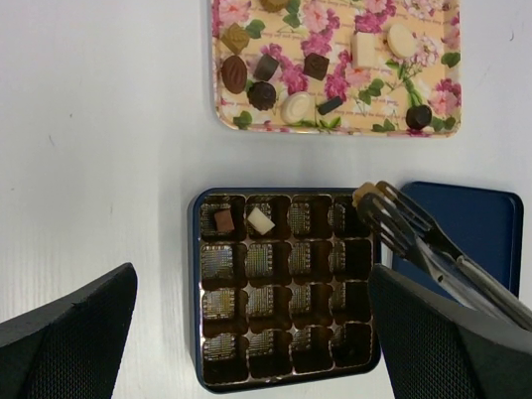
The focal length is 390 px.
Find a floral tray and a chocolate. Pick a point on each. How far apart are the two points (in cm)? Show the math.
Floral tray: pixel (318, 23), depth ≈ 41.8 cm
Chocolate: pixel (261, 93), depth ≈ 39.5 cm
Difference in the image plane ≈ 10.5 cm
Depth difference = 41.8 - 39.5 = 2.3 cm
Distance = √(difference in the image plane² + depth difference²) = √(10.5² + 2.3²) = 10.7 cm
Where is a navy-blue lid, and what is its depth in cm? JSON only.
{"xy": [481, 219], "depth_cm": 48.6}
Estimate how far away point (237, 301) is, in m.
0.390
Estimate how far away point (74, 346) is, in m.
0.101
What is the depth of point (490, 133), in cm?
48.8
